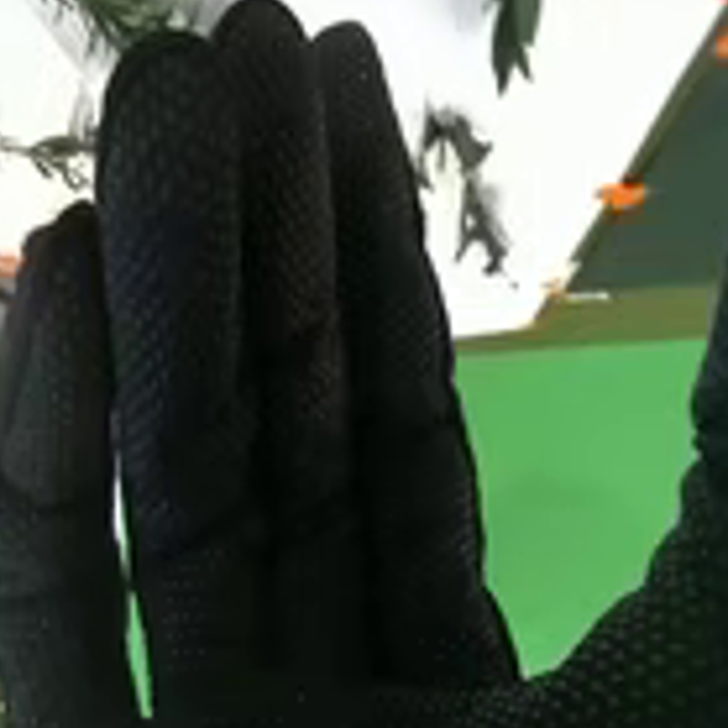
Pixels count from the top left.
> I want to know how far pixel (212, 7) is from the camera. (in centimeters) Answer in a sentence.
The range from the camera to pixel (212, 7) is 16.5 centimeters.
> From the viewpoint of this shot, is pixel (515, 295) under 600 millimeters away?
yes
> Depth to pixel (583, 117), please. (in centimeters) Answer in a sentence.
Pixel (583, 117) appears at a camera distance of 23.1 centimeters.
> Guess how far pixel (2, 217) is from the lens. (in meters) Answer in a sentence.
Pixel (2, 217) is at a depth of 0.253 meters.
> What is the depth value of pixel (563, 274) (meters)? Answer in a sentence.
Pixel (563, 274) sits 0.374 meters from the camera.
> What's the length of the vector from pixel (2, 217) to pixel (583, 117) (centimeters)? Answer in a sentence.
Taking depth into account, pixel (2, 217) and pixel (583, 117) are 24.7 centimeters apart.
